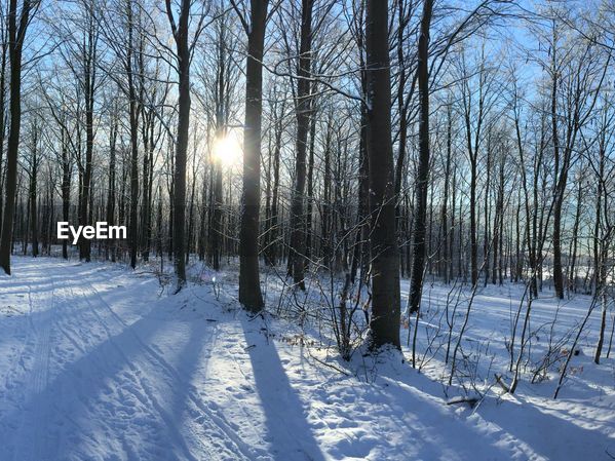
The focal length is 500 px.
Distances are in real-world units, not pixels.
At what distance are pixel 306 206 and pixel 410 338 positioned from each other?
5.10 metres

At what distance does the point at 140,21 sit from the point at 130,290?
27.4 feet

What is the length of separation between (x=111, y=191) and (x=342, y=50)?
63.6 ft

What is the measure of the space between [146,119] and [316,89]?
14.6 m

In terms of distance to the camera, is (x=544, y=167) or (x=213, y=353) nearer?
(x=213, y=353)

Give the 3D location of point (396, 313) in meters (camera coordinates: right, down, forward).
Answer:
(1.07, 1.05, 6.55)

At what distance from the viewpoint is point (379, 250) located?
21.0 ft

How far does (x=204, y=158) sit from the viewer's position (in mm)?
29615

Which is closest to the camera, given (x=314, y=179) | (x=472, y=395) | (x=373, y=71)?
(x=472, y=395)

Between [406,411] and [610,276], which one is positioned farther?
[610,276]

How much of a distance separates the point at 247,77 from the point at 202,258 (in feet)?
84.8

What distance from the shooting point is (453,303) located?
15.3 metres

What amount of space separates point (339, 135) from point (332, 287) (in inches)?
327

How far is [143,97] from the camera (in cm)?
1910

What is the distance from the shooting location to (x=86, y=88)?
2192 cm

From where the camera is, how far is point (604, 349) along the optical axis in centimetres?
936

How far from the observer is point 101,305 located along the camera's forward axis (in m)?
10.0

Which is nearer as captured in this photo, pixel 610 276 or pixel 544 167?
pixel 610 276

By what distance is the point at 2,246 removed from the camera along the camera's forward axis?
15516 mm

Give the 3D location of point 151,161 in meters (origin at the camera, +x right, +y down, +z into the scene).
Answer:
(-7.72, -3.36, 23.65)

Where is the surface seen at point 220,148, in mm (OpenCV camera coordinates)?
(-3225, -2945, 17704)

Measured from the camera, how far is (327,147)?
16.3 metres

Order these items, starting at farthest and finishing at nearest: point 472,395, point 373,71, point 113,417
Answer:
point 373,71 → point 472,395 → point 113,417
